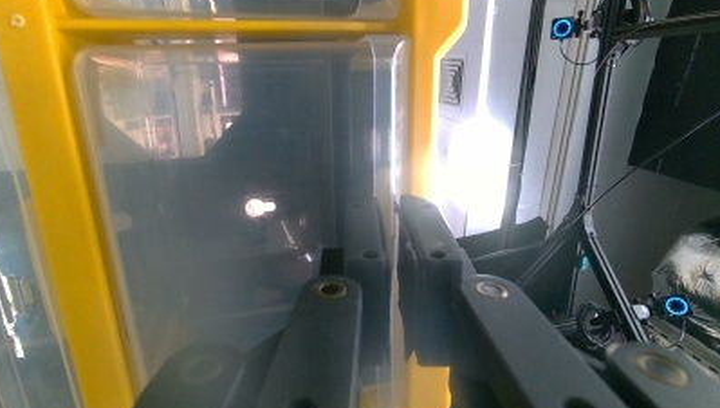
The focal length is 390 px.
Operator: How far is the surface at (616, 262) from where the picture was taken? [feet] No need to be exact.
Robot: approximately 8 feet
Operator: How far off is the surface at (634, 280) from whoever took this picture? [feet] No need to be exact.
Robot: approximately 7 feet
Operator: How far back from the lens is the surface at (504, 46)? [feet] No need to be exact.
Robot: approximately 8 feet
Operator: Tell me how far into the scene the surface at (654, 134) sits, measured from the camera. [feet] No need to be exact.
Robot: approximately 7 feet
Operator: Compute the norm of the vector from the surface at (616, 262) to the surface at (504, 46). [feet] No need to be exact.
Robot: approximately 5 feet
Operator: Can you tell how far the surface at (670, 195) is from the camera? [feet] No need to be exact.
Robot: approximately 7 feet
